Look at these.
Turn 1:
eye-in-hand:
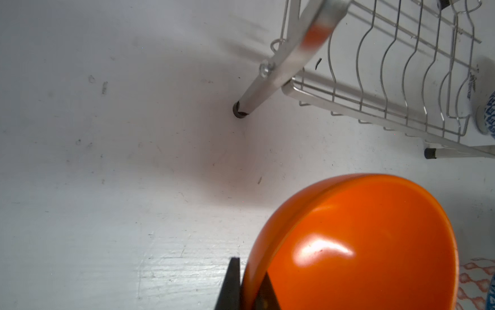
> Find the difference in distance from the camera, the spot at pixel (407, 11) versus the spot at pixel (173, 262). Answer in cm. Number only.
11.0
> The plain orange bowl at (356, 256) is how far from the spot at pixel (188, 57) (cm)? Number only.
19.7
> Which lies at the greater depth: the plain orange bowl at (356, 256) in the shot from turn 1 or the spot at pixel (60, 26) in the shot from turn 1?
spot at pixel (60, 26) in the shot from turn 1
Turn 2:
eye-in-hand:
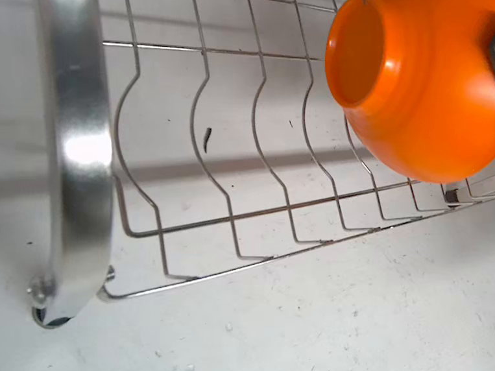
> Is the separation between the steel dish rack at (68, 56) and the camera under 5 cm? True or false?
False.
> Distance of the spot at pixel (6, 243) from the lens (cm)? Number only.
23.6
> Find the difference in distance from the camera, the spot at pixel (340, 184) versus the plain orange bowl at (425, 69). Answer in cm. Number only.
16.1
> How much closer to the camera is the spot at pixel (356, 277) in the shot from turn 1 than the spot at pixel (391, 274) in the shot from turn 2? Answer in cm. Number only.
20.9
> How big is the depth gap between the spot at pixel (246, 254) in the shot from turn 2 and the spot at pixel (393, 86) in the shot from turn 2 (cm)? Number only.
10.7
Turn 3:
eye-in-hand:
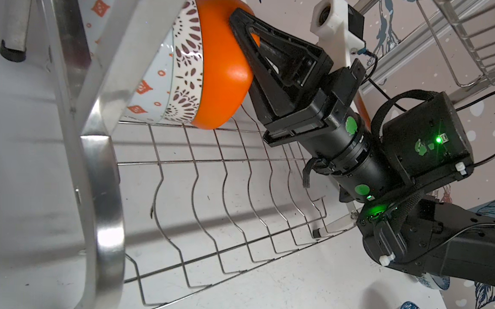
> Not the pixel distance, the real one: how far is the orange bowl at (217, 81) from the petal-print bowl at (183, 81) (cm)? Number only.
2.5
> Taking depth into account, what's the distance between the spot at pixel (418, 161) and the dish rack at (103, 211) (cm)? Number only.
23.6
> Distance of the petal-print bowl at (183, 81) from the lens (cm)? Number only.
23.7
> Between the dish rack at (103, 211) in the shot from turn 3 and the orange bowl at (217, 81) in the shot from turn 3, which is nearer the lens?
dish rack
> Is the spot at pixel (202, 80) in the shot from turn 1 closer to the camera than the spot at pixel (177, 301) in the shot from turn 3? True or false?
True.
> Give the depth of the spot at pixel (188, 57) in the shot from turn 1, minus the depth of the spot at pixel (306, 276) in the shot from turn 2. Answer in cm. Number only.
-11.6
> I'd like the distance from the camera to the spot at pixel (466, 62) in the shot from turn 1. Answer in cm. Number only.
33.5
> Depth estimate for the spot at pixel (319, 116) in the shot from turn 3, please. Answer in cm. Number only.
21.6
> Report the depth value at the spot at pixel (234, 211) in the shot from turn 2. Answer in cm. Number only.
28.4
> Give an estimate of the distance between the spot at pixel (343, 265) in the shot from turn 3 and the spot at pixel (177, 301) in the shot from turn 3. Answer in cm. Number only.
27.0
